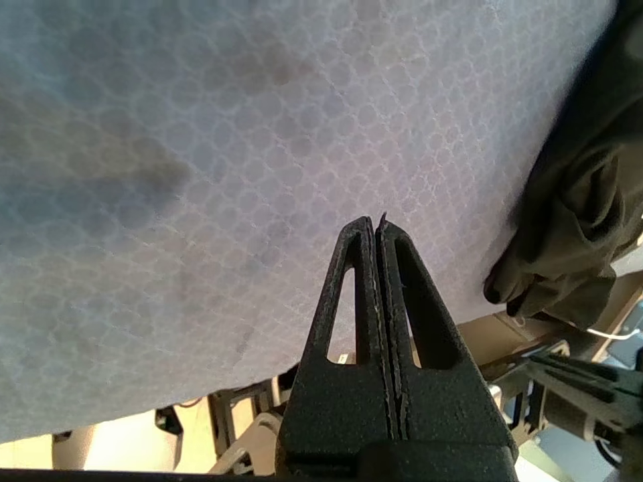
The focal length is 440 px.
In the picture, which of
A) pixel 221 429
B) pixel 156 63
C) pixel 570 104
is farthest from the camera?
pixel 221 429

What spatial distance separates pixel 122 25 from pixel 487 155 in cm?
15.4

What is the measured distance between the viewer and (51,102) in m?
0.09

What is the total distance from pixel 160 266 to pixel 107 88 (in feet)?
0.16

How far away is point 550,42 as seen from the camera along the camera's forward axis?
6.75 inches

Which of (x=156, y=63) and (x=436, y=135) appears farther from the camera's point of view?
(x=436, y=135)

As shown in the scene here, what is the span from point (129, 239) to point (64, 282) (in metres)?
0.02

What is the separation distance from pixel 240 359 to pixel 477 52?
0.15 m

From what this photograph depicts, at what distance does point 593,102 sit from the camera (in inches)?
8.28

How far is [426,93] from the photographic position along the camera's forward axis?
0.474ft

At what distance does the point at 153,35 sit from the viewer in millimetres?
91

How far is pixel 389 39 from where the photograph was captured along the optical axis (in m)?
0.12

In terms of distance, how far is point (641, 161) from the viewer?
232 millimetres

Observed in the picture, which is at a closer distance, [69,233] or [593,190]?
[69,233]

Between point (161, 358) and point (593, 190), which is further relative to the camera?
point (593, 190)

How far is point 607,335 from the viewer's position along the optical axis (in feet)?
3.42

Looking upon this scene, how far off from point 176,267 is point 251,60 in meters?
0.06

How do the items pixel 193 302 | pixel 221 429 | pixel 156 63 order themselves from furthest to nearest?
1. pixel 221 429
2. pixel 193 302
3. pixel 156 63

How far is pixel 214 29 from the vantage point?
9.5 centimetres

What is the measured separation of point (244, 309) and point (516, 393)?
52.6cm

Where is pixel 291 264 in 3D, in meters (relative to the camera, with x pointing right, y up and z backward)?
(-0.011, -0.008, -0.154)

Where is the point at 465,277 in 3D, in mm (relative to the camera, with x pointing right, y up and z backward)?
(89, -23, -265)

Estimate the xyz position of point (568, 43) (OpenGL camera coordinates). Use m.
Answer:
(0.104, 0.084, -0.180)
